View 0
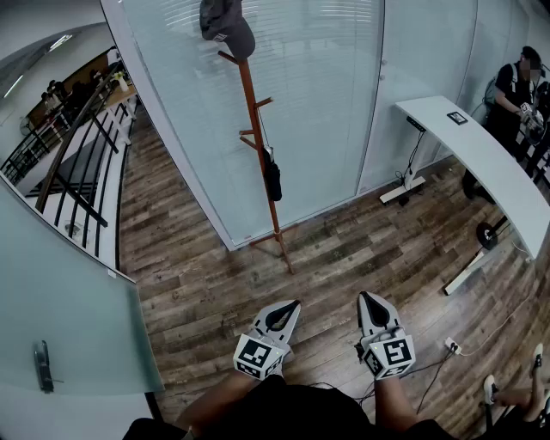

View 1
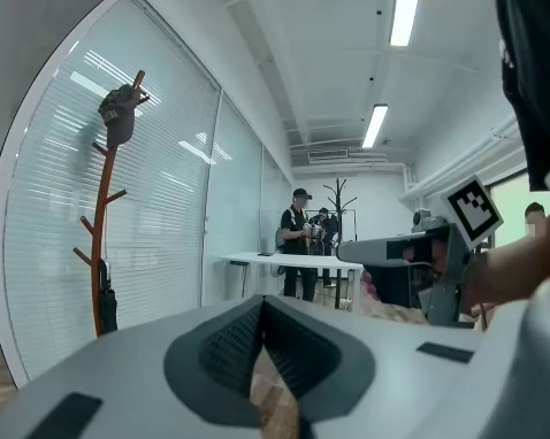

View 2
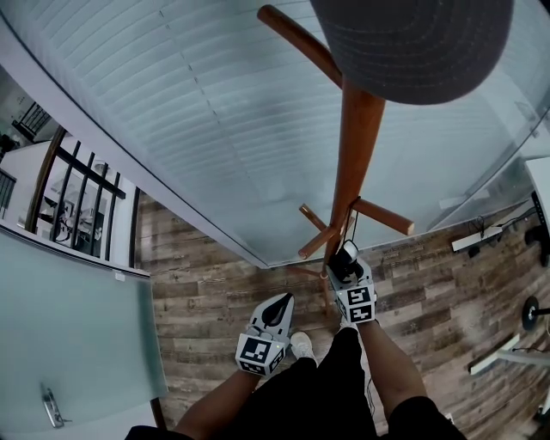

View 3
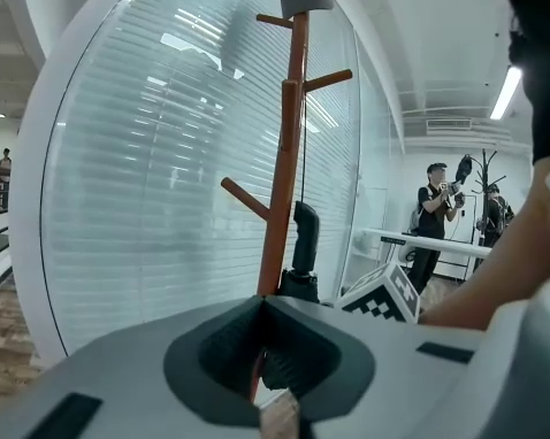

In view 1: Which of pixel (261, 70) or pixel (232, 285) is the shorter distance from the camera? Pixel (232, 285) is in front.
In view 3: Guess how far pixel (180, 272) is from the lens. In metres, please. That's 0.30 metres.
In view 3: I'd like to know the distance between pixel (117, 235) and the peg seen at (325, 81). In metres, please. Just about 0.41 metres.
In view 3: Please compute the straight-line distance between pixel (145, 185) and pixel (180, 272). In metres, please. approx 0.17 metres
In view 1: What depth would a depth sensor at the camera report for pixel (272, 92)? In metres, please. Depth: 2.70 metres.
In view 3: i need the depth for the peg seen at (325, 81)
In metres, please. It's about 0.23 metres away.
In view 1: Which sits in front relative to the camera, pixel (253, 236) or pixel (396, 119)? Pixel (253, 236), by the look of it.
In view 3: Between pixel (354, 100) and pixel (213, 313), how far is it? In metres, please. Best guess: 1.13 metres.
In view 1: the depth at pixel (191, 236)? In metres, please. Depth: 1.07 metres.
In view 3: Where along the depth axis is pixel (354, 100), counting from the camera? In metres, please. The depth is 0.82 metres.
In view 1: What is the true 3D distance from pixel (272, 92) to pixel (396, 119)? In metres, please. Around 2.57 metres, point to point.
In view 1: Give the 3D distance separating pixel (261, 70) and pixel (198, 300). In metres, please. About 3.18 metres.
